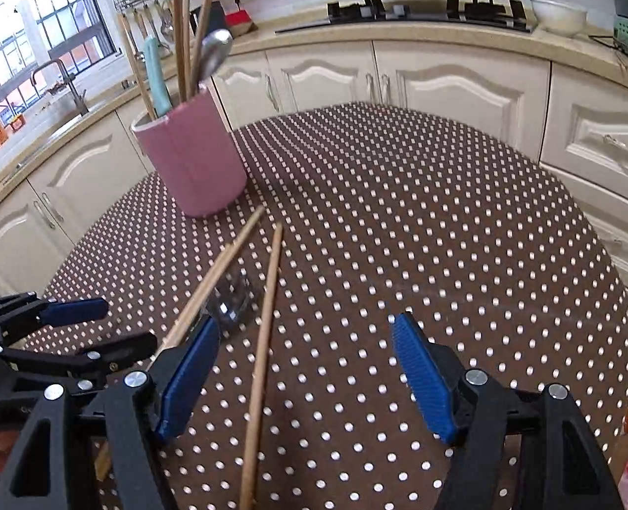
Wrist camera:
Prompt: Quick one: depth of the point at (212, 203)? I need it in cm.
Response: 28.2 cm

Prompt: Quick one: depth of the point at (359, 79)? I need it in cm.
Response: 68.0 cm

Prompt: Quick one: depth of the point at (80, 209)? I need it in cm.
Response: 90.5 cm

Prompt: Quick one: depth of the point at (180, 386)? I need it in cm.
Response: 7.7 cm

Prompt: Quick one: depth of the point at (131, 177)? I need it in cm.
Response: 102.5 cm

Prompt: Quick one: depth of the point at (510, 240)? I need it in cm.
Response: 18.4 cm

